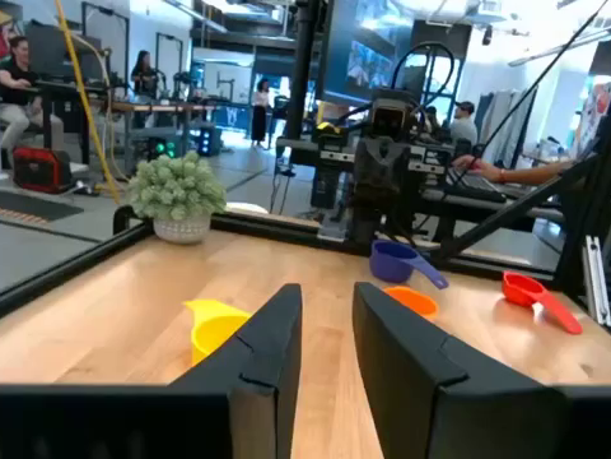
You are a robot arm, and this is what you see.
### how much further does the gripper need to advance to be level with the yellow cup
24.7 cm

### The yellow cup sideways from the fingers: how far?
7.8 cm to the left

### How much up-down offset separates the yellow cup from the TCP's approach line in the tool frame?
15.7 cm down

